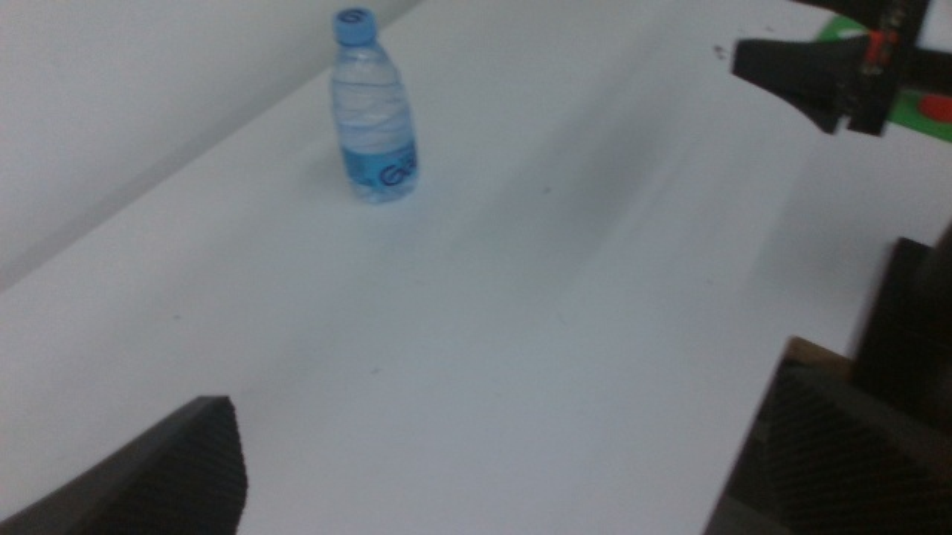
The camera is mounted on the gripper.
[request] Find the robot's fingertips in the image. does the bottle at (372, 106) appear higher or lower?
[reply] higher
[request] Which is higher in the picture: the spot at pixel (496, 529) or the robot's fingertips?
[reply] the robot's fingertips
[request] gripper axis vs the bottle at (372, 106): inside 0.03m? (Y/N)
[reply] N
